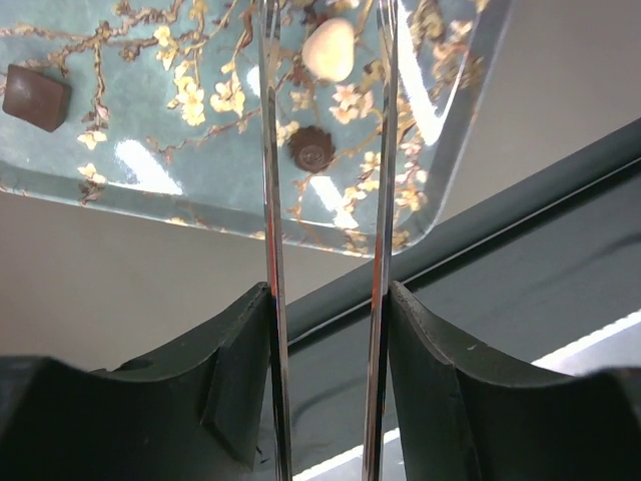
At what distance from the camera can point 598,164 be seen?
0.285 meters

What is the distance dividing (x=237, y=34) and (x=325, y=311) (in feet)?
0.659

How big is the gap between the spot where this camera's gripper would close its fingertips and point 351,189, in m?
0.127

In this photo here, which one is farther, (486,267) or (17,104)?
(486,267)

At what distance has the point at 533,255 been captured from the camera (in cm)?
29.8

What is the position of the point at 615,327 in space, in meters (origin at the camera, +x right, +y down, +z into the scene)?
(0.246, 0.073, 0.329)

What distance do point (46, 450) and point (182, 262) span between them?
249mm

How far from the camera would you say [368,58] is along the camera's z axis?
0.233 meters

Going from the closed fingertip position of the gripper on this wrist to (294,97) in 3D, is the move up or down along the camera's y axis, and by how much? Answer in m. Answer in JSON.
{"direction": "up", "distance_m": 0.106}

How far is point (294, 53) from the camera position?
22.7 cm

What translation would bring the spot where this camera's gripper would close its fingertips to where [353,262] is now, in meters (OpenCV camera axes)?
(0.019, -0.004, 0.140)

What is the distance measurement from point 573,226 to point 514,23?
153 millimetres

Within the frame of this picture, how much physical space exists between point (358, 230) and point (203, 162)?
112mm

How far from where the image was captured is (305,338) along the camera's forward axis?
1.039 ft

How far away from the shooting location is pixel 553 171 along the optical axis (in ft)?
0.921

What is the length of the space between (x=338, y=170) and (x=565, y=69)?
161mm

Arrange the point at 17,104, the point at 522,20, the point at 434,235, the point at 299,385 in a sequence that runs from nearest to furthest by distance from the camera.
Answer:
the point at 17,104 → the point at 522,20 → the point at 434,235 → the point at 299,385

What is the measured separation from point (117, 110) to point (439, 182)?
205 millimetres

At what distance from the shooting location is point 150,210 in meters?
0.245

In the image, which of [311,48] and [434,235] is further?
[434,235]

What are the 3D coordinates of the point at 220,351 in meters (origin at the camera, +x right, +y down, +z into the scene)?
(-0.023, 0.024, 0.084)

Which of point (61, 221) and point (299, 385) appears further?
point (299, 385)

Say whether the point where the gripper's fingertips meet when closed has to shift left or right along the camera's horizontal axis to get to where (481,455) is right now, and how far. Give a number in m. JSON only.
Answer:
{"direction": "right", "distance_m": 0.023}

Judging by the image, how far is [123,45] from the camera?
218 millimetres

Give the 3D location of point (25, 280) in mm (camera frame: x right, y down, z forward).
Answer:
(-209, 27, 269)

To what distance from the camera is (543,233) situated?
294 mm

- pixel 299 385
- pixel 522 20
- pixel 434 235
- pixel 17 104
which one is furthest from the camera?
pixel 299 385
